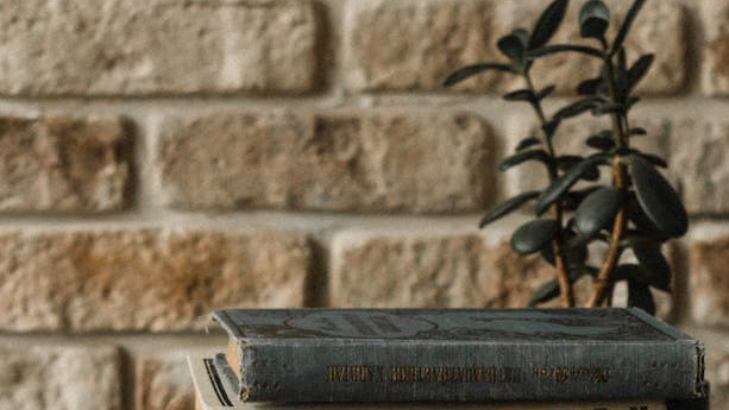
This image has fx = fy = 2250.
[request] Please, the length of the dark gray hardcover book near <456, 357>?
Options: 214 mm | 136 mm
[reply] 214 mm
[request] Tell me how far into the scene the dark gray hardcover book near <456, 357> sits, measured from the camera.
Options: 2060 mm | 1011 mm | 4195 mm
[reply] 1011 mm
